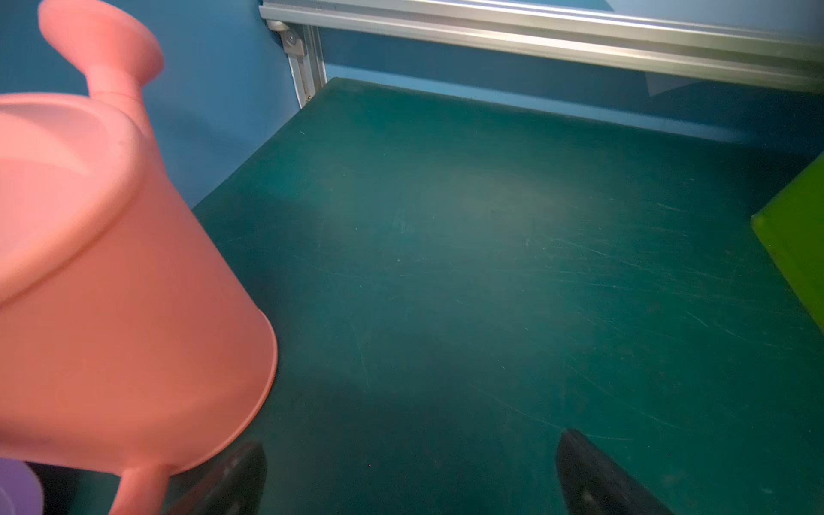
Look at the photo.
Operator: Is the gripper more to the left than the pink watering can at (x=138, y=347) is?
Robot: no
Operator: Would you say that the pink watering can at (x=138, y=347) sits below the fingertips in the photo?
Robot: no
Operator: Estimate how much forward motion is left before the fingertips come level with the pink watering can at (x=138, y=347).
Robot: 0.3 inches
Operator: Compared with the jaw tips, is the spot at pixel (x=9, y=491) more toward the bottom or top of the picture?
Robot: bottom
